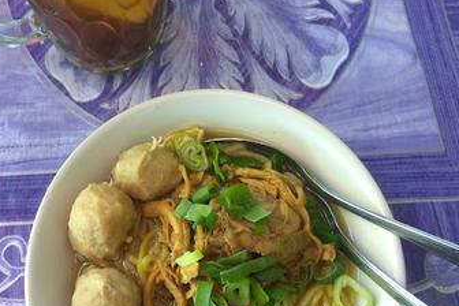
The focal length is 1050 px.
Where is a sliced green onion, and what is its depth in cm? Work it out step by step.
Location: (247, 268)
Opposite edges: (220, 279), (276, 258)
Apparent span = sqrt((276 - 220)**2 + (279 - 258)**2) = 60 px
Real span ~ 2.6 cm
Depth = focal length * real span / apparent span = 1050 * 2.6 / 60 = 45.5 cm
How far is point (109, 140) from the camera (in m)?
0.49
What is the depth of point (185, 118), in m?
0.50
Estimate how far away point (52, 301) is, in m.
0.46
